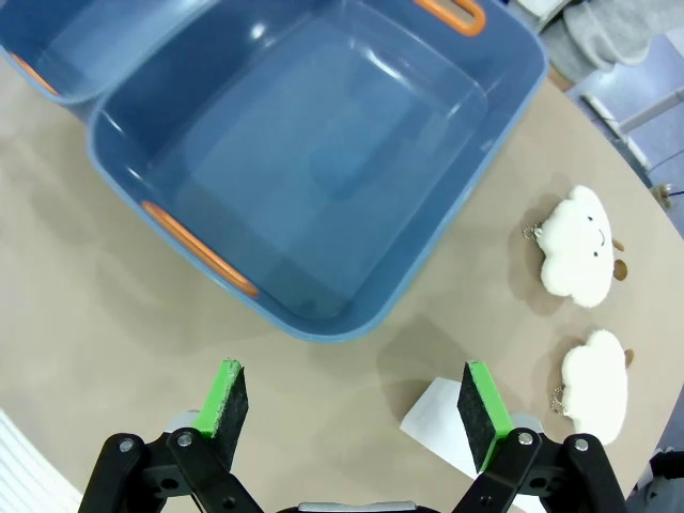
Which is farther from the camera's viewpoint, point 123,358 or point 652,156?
point 652,156

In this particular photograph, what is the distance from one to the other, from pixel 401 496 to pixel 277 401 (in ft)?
0.41

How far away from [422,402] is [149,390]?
0.20m

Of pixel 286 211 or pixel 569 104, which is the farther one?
pixel 569 104

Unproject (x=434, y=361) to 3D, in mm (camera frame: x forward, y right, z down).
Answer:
(281, 69, 73)

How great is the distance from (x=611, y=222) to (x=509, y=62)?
18.7cm

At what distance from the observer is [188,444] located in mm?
86

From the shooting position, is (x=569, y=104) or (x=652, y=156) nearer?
(x=569, y=104)

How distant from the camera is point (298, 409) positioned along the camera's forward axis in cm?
26.7

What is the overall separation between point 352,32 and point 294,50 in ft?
0.18

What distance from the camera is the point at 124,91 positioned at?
190mm

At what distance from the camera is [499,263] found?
296 mm

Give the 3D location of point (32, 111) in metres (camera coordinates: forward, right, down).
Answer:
(0.261, -0.292, -0.144)

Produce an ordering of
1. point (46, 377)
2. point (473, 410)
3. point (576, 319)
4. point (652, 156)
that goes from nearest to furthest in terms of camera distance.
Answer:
point (473, 410) < point (46, 377) < point (576, 319) < point (652, 156)

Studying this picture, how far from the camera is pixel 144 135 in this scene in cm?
23.7

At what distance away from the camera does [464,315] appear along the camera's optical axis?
288 mm

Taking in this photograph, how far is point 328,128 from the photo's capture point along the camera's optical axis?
286 mm

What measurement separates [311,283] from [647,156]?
5.537 ft

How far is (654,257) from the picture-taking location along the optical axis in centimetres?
32.3

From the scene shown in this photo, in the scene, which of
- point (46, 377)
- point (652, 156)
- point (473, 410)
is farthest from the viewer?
point (652, 156)

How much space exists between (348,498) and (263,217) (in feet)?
0.73

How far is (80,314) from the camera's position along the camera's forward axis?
25.3 cm

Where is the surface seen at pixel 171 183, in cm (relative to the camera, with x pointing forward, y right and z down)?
(26.6, -12.7, -6.0)
